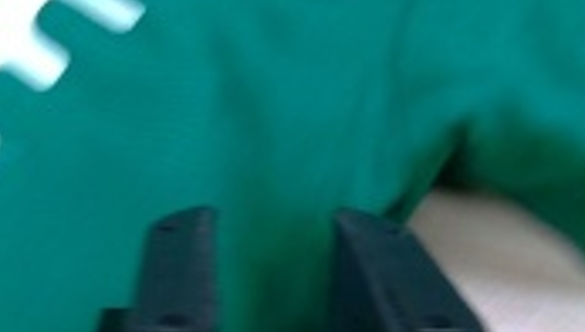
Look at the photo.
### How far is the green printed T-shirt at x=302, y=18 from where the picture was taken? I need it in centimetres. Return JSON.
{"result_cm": 16.2}

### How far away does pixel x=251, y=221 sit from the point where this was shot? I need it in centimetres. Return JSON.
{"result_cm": 11.9}

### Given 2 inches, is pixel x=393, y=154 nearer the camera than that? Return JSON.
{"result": false}

